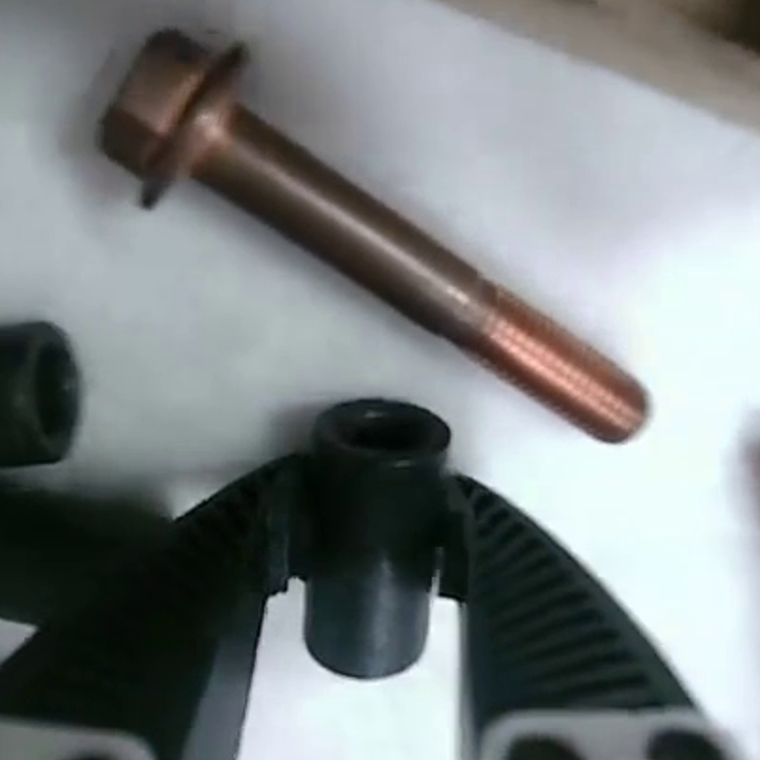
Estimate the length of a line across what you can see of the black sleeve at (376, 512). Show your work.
True size ≈ 4.1 cm
Edges: (376, 400), (376, 677)
Apparent size = 677 − 400 = 277 px
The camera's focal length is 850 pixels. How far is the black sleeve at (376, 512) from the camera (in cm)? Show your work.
Distance = focal length × true size / apparent size = 850 × 4.1 / 277 = 12.6 cm
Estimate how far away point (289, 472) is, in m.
0.124
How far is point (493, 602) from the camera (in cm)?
9.9
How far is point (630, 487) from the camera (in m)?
0.130
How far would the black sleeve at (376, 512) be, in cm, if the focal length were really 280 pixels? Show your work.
Distance = focal length × true size / apparent size = 280 × 4.1 / 277 = 4.1 cm
